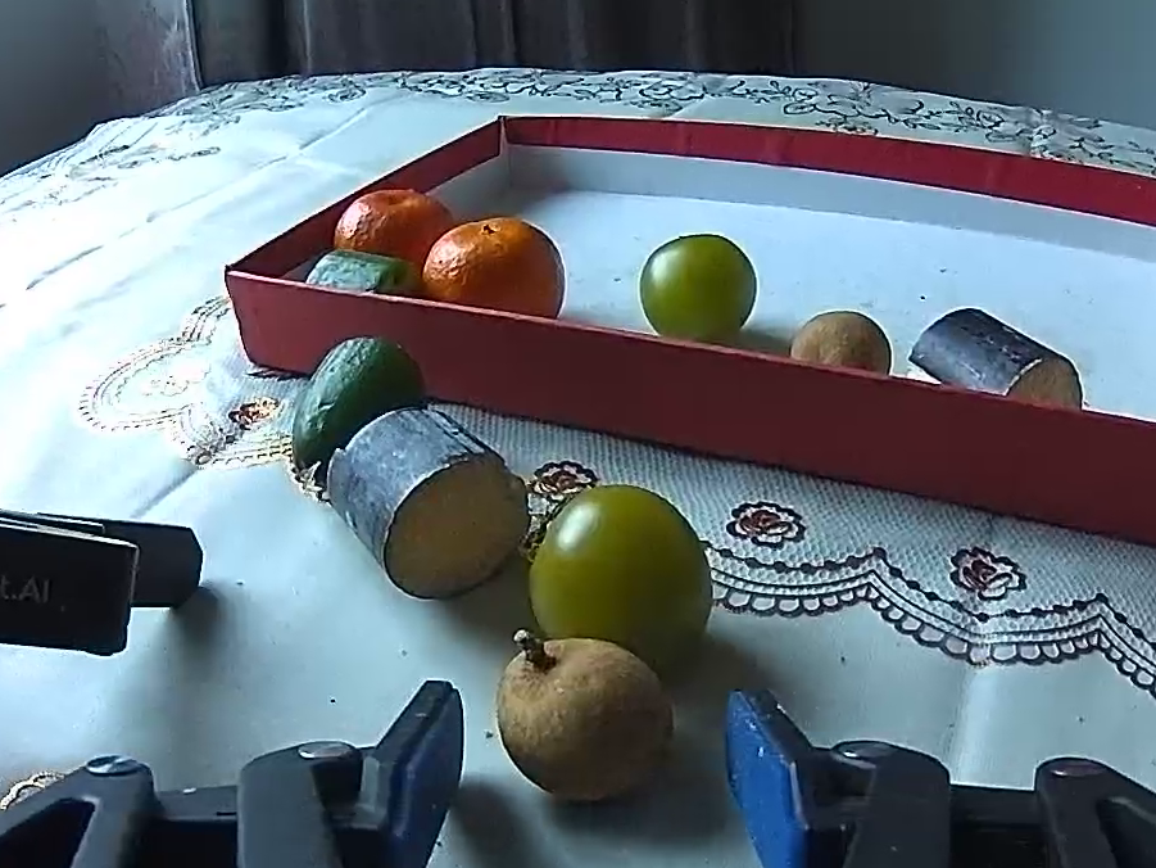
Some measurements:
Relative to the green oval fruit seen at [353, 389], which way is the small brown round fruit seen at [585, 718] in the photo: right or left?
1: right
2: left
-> 1
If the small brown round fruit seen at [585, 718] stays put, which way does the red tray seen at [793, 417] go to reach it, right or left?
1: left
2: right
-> 1
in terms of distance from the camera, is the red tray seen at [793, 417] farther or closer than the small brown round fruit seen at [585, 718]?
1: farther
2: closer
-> 1
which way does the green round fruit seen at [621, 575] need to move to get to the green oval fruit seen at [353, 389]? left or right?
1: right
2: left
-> 2
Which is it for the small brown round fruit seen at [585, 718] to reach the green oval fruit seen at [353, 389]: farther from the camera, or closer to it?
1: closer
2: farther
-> 2
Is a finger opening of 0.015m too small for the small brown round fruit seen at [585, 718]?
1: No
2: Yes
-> 2
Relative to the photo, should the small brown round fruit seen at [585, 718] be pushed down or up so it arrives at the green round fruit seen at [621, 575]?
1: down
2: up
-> 2
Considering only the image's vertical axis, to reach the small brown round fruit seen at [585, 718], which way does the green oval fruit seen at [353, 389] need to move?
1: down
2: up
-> 1
